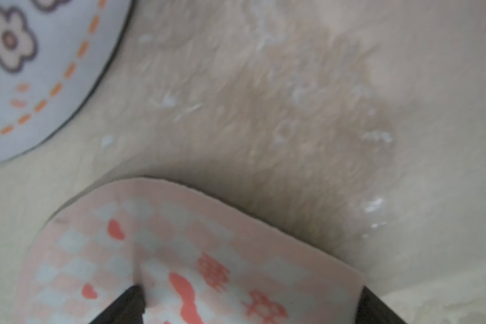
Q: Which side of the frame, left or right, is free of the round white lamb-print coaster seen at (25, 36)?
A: right
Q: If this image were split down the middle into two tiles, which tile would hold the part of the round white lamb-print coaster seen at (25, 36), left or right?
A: left
